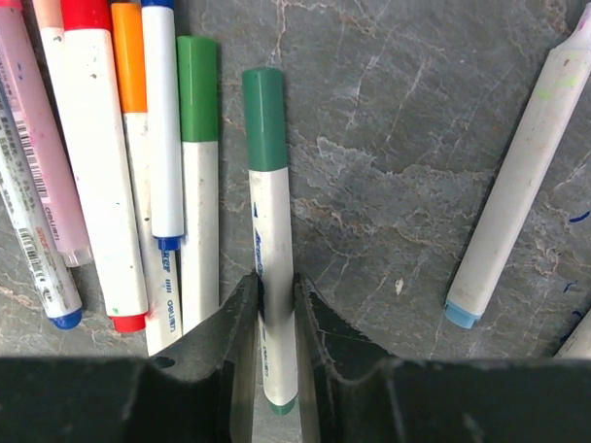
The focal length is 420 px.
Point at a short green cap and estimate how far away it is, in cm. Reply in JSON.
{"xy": [195, 48], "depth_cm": 12.2}
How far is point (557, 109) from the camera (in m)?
0.124
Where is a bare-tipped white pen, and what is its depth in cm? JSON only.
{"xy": [570, 62], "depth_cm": 12.1}
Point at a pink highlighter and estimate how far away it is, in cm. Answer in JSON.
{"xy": [35, 143], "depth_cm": 13.0}
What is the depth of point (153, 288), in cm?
14.0
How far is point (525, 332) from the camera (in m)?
0.157
